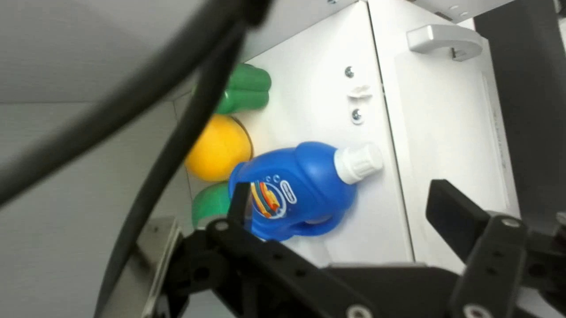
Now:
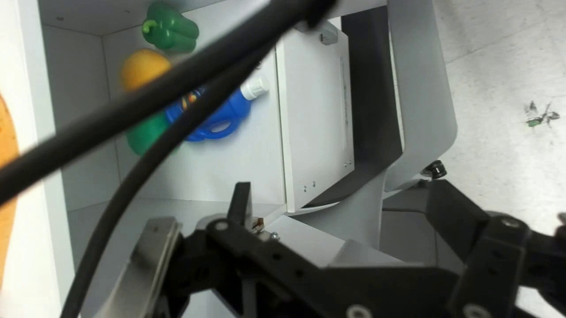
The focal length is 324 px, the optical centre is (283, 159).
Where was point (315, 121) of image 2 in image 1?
[460, 183]
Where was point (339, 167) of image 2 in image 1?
hidden
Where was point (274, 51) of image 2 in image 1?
[381, 93]
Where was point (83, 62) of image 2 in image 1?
[157, 134]
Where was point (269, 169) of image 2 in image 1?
hidden
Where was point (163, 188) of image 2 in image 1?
hidden
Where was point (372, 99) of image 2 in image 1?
[543, 124]
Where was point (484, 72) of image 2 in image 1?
out of view
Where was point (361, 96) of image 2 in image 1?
[522, 122]
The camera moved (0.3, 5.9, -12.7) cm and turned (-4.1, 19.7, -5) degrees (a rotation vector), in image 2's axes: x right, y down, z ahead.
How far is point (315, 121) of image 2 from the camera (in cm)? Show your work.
Same point in image 1: (460, 183)
Lens distortion: small
With the camera's turn undone = (460, 183) rotated by (4.1, -19.7, 5) degrees = (332, 167)
Disparity in y = 167 - 121 = 46 px
Pixels from centre = 167 - 159 = 8 px
Depth = (focal length * move down - pixels from centre * move ahead) / disparity = (324 * 5.9 - 8 * (-12.7)) / 46 = (1911.6 - (-101.6)) / 46 = 2013.2 / 46 = 43.8 cm
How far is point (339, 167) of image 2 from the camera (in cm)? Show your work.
Same point in image 1: hidden, so can't triangulate
Depth ~ 52.2 cm
